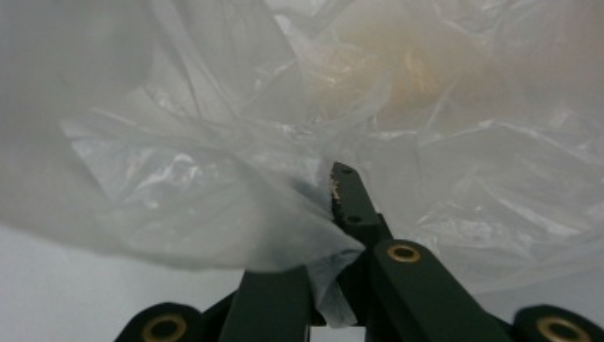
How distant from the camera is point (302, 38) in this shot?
0.688 ft

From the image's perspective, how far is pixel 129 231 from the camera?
178 millimetres

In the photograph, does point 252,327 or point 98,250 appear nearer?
point 252,327

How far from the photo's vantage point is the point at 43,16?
21.8 centimetres

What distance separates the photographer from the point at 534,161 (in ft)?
0.585

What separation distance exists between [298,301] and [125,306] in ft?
0.419

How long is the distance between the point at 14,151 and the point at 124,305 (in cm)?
11.7

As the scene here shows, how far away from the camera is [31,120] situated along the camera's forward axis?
0.204 metres

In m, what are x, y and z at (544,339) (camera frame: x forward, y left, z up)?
(0.055, -0.035, -0.024)

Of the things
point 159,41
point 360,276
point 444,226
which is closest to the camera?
point 360,276

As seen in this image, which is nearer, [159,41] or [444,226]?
[444,226]

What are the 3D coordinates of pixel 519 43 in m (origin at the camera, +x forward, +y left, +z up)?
(0.201, -0.116, 0.068)

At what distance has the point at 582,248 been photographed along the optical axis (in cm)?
16.4

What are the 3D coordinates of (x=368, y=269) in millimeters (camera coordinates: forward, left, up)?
(77, -14, -20)

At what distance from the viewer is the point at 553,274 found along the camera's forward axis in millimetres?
164

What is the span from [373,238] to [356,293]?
0.012m

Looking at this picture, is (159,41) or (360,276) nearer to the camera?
(360,276)

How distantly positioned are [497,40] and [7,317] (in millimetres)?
276

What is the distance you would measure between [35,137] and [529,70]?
0.272 metres

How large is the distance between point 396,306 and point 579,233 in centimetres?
14.8

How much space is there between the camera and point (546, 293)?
16.0 cm

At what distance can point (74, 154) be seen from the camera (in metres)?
0.195

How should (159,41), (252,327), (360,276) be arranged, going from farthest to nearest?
(159,41) > (360,276) > (252,327)
